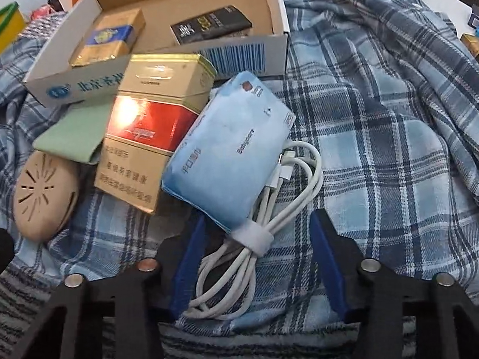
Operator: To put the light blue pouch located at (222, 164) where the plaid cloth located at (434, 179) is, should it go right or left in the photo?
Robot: right
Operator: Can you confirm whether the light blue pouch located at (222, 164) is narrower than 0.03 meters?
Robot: nope
